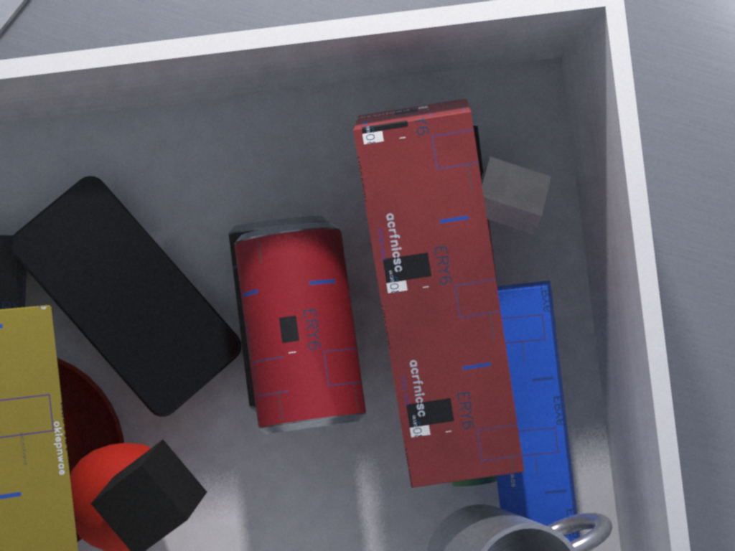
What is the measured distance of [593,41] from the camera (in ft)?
3.302

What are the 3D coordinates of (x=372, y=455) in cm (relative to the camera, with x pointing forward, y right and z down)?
(116.4, 0.3, 12.1)

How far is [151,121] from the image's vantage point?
1164 mm

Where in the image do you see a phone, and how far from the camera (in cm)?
(125, 295), 113.2 cm

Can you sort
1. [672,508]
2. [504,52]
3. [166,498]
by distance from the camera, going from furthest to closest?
[504,52]
[166,498]
[672,508]

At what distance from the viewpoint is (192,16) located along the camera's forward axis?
3.831 ft

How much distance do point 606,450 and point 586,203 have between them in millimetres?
170

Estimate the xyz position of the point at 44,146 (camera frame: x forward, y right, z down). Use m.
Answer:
(1.164, -0.217, -0.087)

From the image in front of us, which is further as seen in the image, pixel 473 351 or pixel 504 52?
pixel 504 52

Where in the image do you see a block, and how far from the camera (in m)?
[149,498], 1.017 m

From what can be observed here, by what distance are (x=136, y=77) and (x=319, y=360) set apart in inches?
7.78

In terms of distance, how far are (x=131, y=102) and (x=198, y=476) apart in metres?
0.253

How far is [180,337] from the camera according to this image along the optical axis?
113.4 centimetres

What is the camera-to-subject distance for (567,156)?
116.4 cm

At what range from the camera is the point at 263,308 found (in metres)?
1.035

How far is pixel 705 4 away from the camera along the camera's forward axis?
3.831 ft

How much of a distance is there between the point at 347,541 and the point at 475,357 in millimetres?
229

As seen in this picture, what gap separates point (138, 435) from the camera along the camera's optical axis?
45.82 inches

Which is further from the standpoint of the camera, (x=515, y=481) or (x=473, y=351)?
(x=515, y=481)
